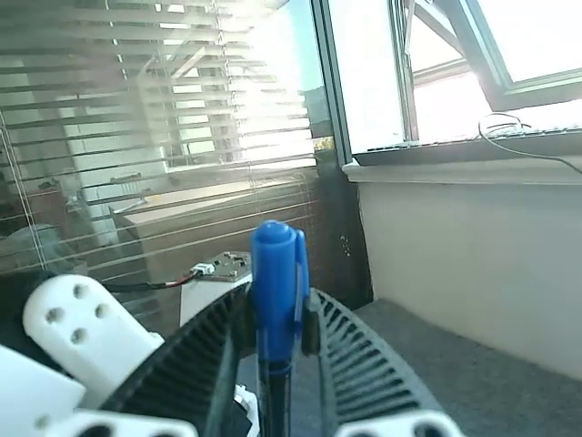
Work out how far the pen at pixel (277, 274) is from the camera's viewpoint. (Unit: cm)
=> 11.6
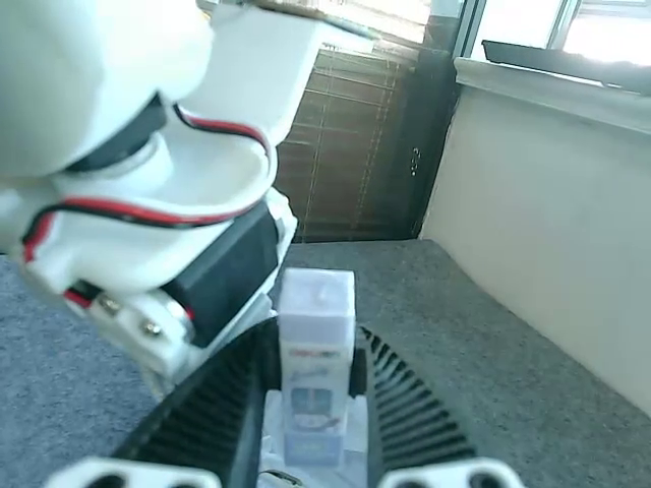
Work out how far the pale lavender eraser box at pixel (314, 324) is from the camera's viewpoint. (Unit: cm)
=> 10.8
